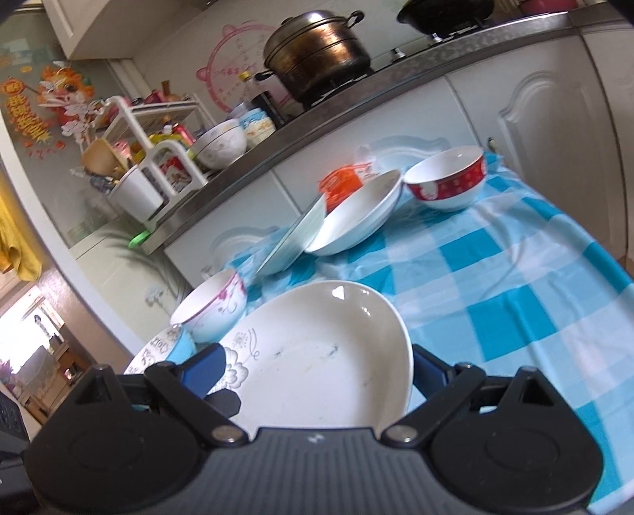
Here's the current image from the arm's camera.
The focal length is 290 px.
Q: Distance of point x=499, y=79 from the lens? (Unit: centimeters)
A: The camera is 36.1 centimetres from point x=499, y=79.
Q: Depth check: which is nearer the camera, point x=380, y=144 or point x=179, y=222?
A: That would be point x=380, y=144.
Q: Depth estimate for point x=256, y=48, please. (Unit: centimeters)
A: Maybe 77.3 centimetres.
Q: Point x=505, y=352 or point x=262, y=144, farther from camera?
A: Point x=262, y=144 is farther.
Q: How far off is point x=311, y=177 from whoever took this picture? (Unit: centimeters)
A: It's roughly 53.6 centimetres from the lens.
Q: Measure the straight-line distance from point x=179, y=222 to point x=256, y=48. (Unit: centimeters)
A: Around 68.4 centimetres, point to point.
